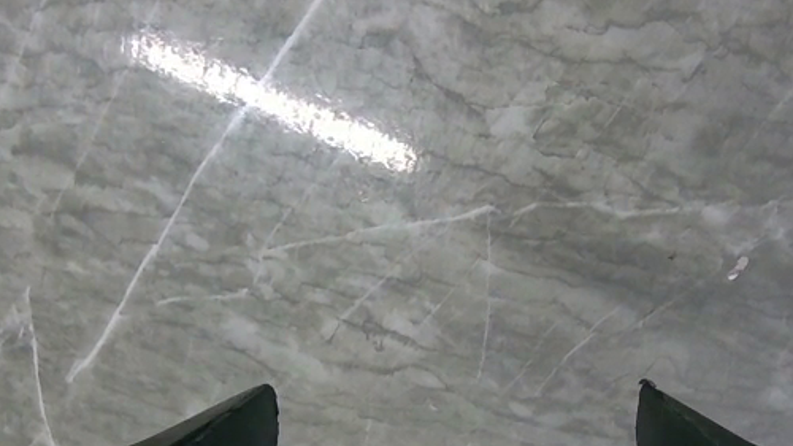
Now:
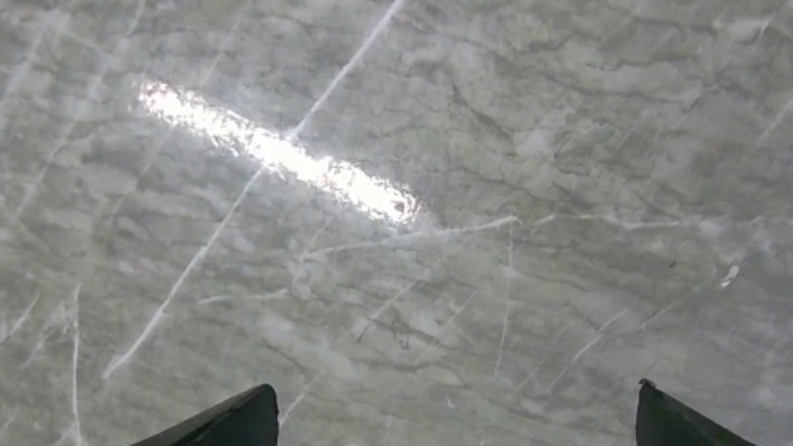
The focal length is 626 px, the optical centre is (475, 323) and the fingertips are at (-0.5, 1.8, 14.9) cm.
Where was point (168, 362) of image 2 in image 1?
[132, 366]
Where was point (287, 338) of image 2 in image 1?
[254, 340]
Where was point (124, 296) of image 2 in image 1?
[77, 297]
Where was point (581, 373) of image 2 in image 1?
[572, 374]
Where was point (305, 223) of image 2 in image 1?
[261, 217]
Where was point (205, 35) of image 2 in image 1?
[127, 6]
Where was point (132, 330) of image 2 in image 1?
[91, 333]
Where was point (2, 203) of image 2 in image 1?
out of view
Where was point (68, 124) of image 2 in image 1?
out of view
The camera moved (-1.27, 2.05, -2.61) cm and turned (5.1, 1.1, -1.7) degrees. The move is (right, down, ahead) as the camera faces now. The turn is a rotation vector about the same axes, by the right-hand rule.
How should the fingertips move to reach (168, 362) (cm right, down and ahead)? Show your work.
In image 1: (132, 366)
Lens distortion: small
Without the rotation = (132, 366) rotated by (-5.1, -1.1, 1.7) degrees = (111, 413)
Parallax in x = 111 - 168 = -57 px
Pixels from centre = 111 - 475 = -364 px
Depth = (focal length * move right - pixels from centre * move ahead) / parallax = (626 * (-1.27) - (-364) * (-2.61)) / (-57) = (-795.02 - 950.04) / (-57) = -1745.06 / (-57) = 30.6 cm
Right of the camera = (x - centre x) * depth / focal length = (168 - 475) * 30.6 / 626 = -15.0 cm
Down from the camera = (y - centre y) * depth / focal length = (362 - 323) * 30.6 / 626 = 1.9 cm
Offset = (right, down, depth) - fingertips = (-15.0, 1.9, 30.6) - (-0.5, 1.8, 14.9) = (-14.5, 0.1, 15.7) cm
If I closed now, would that point be between the fingertips? no
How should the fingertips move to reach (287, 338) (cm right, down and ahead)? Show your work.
In image 1: (254, 340)
Lens distortion: small
Without the rotation = (254, 340) rotated by (-5.1, -1.1, 1.7) degrees = (238, 390)
Parallax in y = 390 - 338 = 52 px
Pixels from centre = 390 - 323 = 67 px
Depth = (focal length * move down - pixels from centre * move ahead) / parallax = (626 * 2.05 - 67 * (-2.61)) / 52 = (1283.3 - (-174.87)) / 52 = 1458.17 / 52 = 28.0 cm
Right of the camera = (x - centre x) * depth / focal length = (287 - 475) * 28.0 / 626 = -8.4 cm
Down from the camera = (y - centre y) * depth / focal length = (338 - 323) * 28.0 / 626 = 0.7 cm
Offset = (right, down, depth) - fingertips = (-8.4, 0.7, 28.0) - (-0.5, 1.8, 14.9) = (-7.9, -1.1, 13.1) cm
If I closed now, would that point be between the fingertips? no
